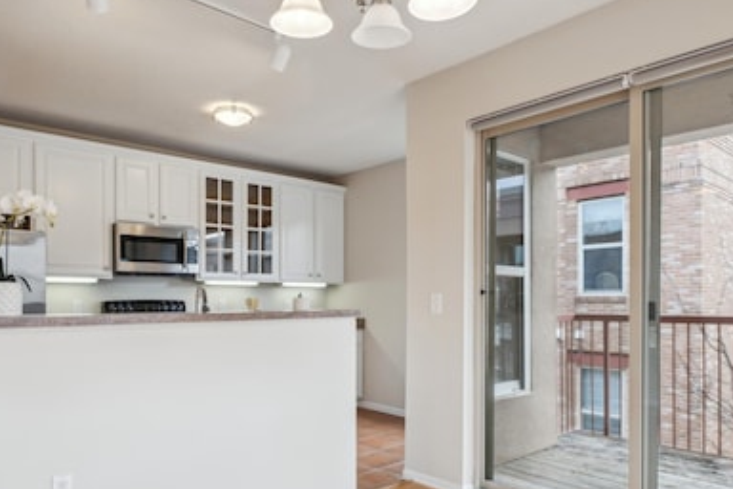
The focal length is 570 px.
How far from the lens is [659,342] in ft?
8.83

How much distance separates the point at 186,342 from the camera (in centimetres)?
245

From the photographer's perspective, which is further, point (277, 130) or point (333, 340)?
point (277, 130)

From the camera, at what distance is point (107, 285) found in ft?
16.1

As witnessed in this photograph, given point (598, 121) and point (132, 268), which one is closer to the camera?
point (598, 121)

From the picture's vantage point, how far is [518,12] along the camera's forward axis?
294 cm

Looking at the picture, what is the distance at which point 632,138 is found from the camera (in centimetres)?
284

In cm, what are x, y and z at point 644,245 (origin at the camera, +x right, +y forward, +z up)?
(131, 276, -2)

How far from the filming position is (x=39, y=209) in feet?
7.22

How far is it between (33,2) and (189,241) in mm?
2520

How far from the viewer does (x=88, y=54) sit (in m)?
3.32

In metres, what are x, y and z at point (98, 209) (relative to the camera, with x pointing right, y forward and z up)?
(-2.17, 4.56, 0.27)

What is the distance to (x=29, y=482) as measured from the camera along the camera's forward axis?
1.99 m

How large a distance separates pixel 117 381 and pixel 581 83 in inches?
101

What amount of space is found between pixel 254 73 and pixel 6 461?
8.46 ft

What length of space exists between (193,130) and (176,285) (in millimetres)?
1476

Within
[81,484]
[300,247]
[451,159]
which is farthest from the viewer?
[300,247]

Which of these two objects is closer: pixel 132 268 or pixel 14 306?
pixel 14 306

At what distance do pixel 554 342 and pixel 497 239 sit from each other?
693mm

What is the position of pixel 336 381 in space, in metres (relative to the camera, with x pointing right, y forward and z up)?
(-0.17, 3.06, -0.76)

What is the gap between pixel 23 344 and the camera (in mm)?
2009

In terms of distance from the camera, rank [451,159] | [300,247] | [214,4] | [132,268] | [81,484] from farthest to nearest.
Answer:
[300,247], [132,268], [451,159], [214,4], [81,484]

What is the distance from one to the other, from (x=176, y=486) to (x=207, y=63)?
240 centimetres
